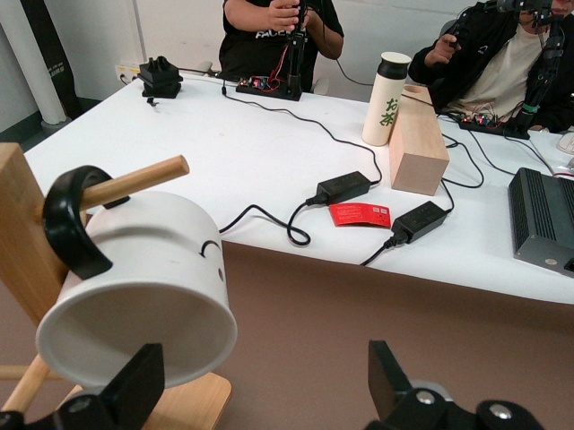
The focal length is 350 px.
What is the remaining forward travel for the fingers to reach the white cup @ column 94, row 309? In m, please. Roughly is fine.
0.04
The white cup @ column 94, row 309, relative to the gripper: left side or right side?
left
